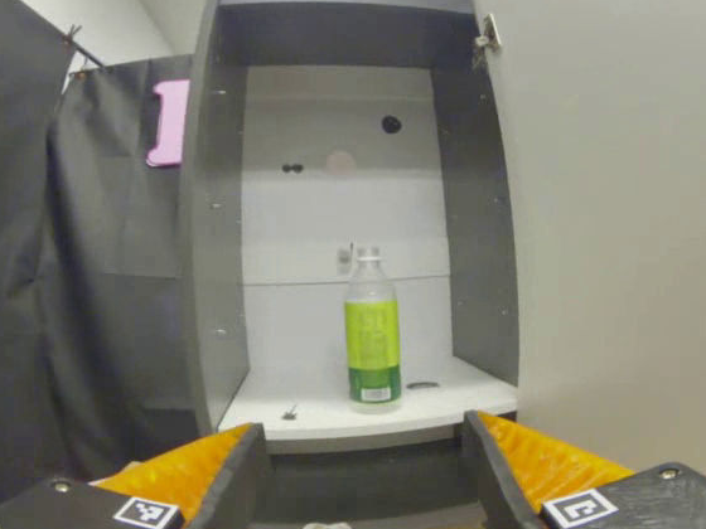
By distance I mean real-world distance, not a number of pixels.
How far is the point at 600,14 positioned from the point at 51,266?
1343 mm

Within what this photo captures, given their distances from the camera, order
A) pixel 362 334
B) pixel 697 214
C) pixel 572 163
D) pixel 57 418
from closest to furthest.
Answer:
pixel 697 214, pixel 572 163, pixel 362 334, pixel 57 418

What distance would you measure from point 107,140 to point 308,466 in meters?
1.192

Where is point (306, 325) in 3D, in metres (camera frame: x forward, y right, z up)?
(0.716, -0.082, -0.127)

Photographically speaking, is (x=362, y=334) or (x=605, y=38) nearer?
(x=605, y=38)

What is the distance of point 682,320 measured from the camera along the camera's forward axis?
226mm

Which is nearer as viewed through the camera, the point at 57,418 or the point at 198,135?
the point at 198,135

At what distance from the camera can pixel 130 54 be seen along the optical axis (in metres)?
2.137

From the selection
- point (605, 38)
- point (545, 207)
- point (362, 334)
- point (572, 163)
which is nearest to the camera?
point (605, 38)

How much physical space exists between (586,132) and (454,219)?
39.2 centimetres

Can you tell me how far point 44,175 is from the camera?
0.986 meters

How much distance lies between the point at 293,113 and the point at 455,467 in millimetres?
809

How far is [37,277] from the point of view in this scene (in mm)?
921

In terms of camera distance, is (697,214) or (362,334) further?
(362,334)

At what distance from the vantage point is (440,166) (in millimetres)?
749

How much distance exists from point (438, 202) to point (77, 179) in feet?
3.478

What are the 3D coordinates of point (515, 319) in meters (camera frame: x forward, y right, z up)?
(0.496, 0.211, -0.087)

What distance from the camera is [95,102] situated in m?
1.091

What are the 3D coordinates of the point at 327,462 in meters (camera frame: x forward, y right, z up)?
(0.675, -0.048, -0.428)

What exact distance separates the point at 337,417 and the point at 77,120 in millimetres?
1324

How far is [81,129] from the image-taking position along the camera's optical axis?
1052mm

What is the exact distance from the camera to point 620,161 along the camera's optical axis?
27.8 cm

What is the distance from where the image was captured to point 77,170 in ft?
3.322
